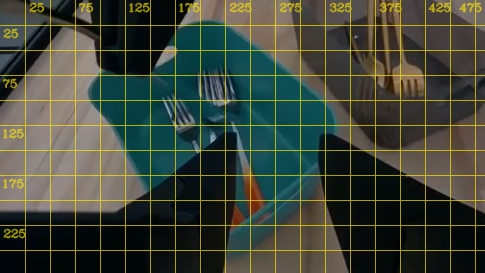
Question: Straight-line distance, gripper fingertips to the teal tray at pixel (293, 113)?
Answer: about 191 mm

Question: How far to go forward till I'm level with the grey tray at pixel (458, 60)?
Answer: about 235 mm

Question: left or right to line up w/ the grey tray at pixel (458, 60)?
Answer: right

